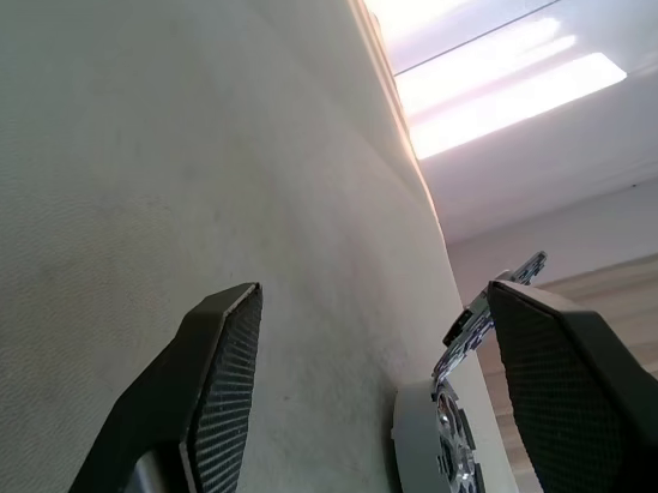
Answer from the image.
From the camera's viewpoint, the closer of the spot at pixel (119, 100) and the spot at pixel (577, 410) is the spot at pixel (577, 410).
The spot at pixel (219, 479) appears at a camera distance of seven centimetres.
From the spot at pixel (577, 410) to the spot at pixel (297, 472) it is fourteen centimetres.
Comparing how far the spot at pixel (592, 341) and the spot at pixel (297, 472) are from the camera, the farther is the spot at pixel (297, 472).
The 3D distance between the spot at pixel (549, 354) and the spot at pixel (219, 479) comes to six centimetres.
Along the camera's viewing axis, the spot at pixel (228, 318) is eight centimetres out.
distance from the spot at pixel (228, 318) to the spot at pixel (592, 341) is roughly six centimetres
